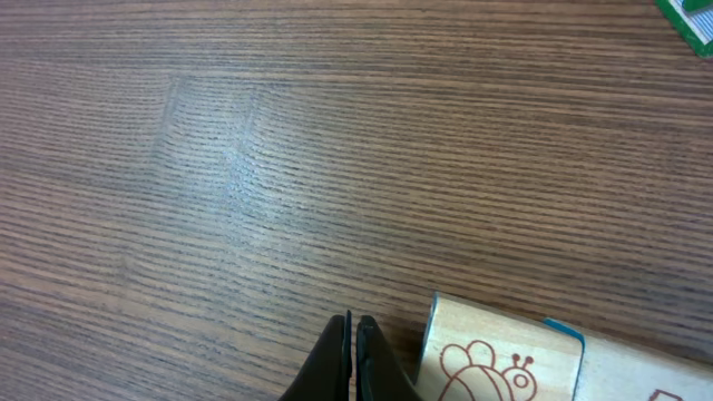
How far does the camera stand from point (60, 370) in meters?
0.131

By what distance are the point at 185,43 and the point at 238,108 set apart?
0.135ft

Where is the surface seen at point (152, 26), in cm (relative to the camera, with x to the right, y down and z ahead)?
(-8.6, -7.4, 15.3)

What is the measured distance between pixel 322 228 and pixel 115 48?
125 millimetres

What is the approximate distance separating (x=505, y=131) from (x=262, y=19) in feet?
0.332

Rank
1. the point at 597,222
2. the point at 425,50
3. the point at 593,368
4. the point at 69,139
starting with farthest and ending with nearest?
1. the point at 69,139
2. the point at 425,50
3. the point at 597,222
4. the point at 593,368

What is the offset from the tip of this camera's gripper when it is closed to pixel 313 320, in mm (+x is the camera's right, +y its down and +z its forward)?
(-12, 4, 20)

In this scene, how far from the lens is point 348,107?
0.126 meters

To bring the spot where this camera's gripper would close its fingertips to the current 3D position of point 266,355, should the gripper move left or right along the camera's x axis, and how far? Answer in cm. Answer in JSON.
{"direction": "left", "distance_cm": 2.8}

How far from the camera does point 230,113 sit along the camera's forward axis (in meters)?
0.136

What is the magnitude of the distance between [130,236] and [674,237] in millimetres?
176

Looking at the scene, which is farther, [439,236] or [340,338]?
[439,236]

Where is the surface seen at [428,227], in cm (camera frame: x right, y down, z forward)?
(2.3, 0.9, 11.3)

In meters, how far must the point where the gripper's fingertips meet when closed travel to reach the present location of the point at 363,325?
0.012

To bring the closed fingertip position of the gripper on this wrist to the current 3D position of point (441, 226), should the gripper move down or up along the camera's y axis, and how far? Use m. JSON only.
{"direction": "up", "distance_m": 0.026}

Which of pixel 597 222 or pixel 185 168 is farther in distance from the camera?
pixel 185 168

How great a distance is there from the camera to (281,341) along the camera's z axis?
11.6 centimetres

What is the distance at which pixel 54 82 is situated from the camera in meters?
0.159

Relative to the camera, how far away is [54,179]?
0.487ft

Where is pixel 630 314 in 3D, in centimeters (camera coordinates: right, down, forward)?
(7.5, 3.1, 9.7)

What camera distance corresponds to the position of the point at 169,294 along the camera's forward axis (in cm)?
12.8

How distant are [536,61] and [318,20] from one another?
7.8 centimetres

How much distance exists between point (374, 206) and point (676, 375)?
8.0 cm

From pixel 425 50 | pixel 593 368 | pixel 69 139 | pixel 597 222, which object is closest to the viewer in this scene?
pixel 593 368

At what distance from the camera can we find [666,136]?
103 mm

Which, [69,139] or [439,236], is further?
[69,139]

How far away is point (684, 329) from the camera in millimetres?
94
